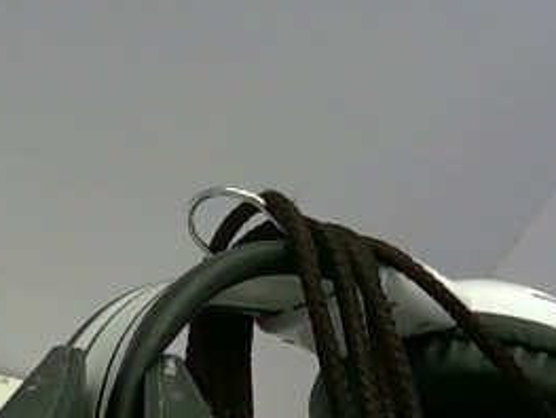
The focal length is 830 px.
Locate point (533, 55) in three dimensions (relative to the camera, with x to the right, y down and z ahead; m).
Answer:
(0.240, -0.144, 0.848)

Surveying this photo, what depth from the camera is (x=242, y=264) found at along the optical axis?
17.2 cm

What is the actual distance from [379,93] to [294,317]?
0.641 m

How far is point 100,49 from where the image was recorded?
685 millimetres

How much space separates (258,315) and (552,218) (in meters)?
0.820

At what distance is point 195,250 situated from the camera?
0.836 m

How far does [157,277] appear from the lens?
0.838 meters

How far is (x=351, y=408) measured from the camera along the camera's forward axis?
0.569 ft

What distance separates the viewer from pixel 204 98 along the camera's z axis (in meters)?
0.745

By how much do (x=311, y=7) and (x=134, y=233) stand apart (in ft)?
0.867

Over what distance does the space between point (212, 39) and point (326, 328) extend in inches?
22.48

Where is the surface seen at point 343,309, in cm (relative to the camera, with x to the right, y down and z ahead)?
(1.4, 2.2, 18.0)

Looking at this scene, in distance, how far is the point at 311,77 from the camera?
0.772 m

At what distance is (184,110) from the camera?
74.5 centimetres

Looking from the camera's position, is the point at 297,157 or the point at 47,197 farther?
the point at 297,157

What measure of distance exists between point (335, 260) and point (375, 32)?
2.022 ft

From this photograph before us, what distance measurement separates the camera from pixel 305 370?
99.4 cm

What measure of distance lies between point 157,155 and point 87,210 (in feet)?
0.275

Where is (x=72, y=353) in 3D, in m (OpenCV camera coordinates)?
(-0.035, 0.025, 0.136)
